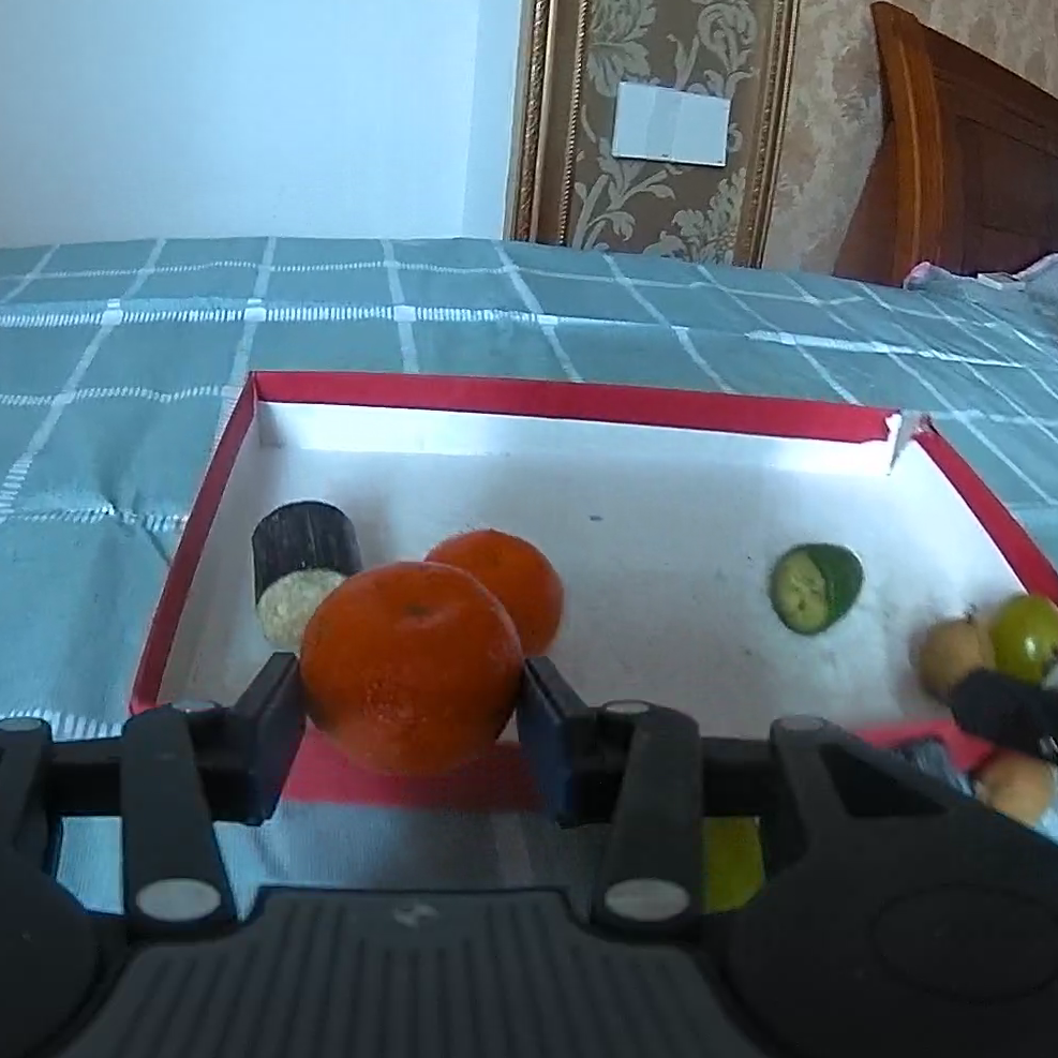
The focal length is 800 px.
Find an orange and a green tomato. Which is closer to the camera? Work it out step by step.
Orange: at (408, 657), depth: about 13.0 cm
Green tomato: at (1027, 632), depth: about 21.5 cm
Depths: 13.0 < 21.5
Answer: orange
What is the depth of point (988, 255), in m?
1.075
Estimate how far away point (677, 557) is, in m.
0.286
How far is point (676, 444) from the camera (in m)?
0.338
